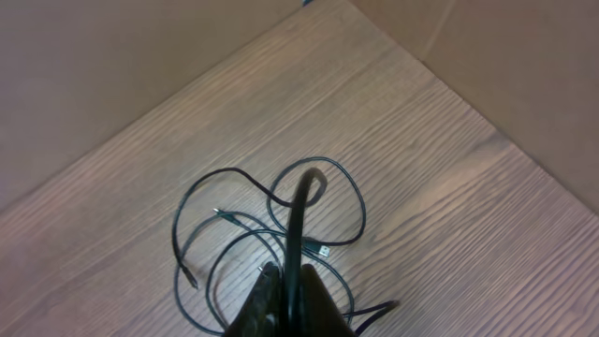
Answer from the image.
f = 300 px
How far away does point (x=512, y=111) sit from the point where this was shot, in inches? It's 16.5 in away.
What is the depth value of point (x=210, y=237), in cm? That's 42.7 cm.
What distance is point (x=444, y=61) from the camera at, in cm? Looks like 46.2 cm.
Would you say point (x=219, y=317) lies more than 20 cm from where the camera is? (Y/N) Y
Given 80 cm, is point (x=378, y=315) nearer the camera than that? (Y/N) Y
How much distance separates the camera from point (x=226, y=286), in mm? I'd say 405 mm.
